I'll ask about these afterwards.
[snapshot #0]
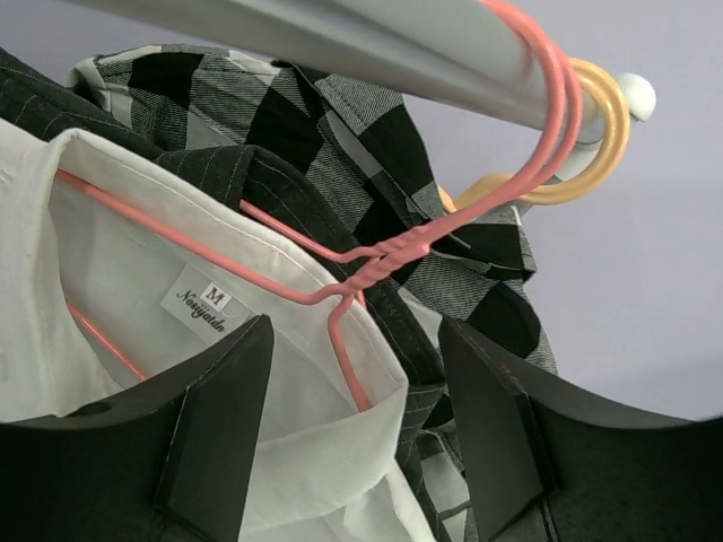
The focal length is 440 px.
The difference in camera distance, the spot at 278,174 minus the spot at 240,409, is 79 millimeters.
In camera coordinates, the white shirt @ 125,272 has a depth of 195 millimeters.
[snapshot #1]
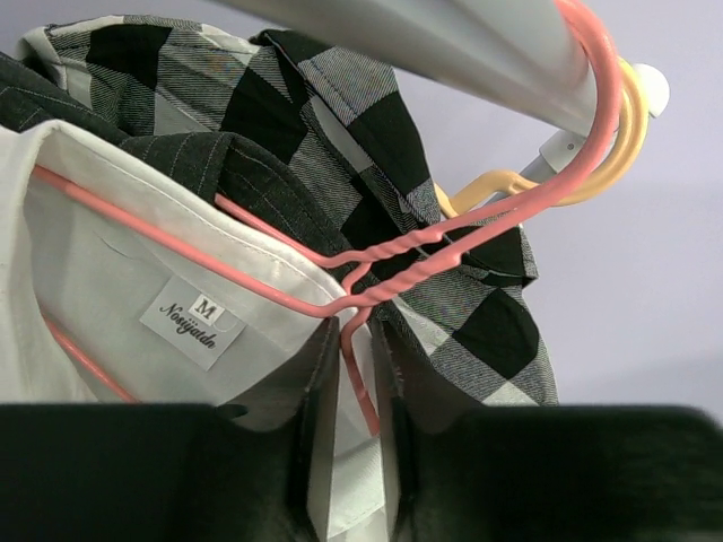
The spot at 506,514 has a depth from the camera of 31 millimeters.
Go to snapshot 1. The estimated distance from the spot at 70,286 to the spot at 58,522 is 168 millimeters.
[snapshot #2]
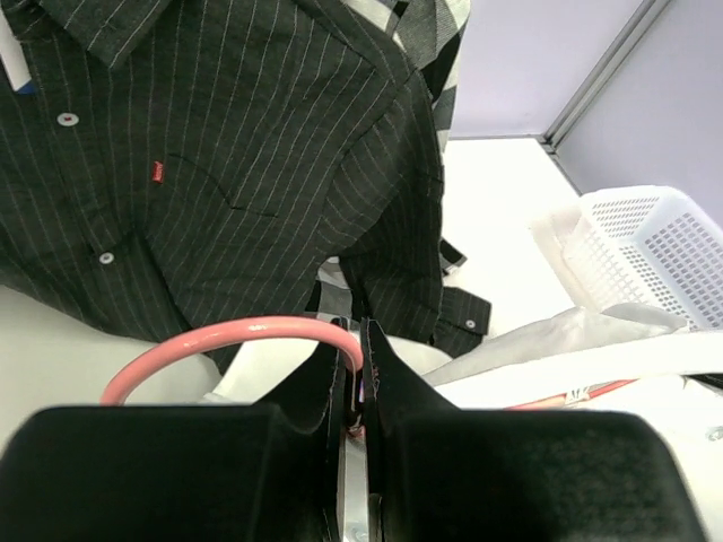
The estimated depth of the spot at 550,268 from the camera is 685 millimeters.
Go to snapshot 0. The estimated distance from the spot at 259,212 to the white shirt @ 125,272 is 67 millimeters.
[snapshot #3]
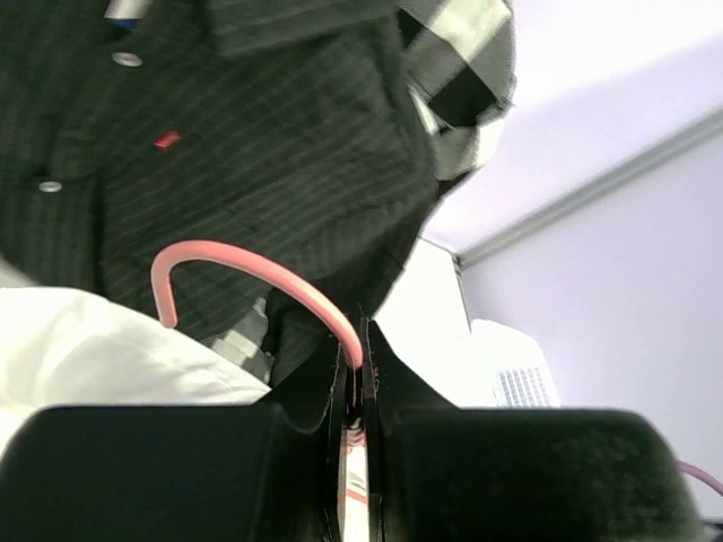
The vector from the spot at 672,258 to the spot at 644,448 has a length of 901 millimeters.
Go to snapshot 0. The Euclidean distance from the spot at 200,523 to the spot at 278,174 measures 141 millimeters.
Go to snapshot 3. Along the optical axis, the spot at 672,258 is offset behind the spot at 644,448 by 733 millimeters.
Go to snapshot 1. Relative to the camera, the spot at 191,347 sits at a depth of 173 millimeters.
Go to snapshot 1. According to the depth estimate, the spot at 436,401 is 80 millimeters from the camera.
